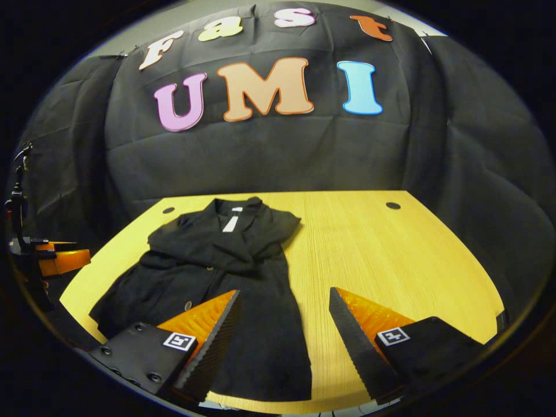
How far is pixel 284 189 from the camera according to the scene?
2.677 ft

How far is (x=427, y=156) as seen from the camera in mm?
631

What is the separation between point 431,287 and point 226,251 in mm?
419

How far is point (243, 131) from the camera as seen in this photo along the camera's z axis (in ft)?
2.340

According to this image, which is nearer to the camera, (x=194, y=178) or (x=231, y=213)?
(x=231, y=213)

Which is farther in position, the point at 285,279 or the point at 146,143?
the point at 146,143

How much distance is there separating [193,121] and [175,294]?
2.522 feet

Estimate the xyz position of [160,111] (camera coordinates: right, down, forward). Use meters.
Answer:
(-0.551, -0.544, 0.671)

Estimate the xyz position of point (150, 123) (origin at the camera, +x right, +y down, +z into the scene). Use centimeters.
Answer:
(-62.0, -50.0, 69.8)

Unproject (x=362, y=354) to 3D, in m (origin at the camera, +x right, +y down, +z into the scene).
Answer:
(0.043, 0.080, 0.060)

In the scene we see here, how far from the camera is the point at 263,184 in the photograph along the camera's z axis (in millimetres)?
817

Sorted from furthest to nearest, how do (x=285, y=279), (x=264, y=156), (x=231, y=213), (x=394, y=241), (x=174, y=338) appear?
(x=264, y=156), (x=231, y=213), (x=394, y=241), (x=285, y=279), (x=174, y=338)

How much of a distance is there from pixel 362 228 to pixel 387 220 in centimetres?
10.4

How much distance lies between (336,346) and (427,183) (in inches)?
34.66

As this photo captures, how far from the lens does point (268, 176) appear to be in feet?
2.617

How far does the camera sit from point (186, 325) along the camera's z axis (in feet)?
0.261

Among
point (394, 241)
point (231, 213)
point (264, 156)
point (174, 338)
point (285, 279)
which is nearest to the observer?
point (174, 338)

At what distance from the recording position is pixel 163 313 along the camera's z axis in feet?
0.737

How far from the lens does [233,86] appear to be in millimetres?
603

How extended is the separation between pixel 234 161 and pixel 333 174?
41.6 cm

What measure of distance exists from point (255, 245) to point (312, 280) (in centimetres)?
16.0

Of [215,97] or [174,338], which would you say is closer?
[174,338]

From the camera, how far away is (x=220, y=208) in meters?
0.657
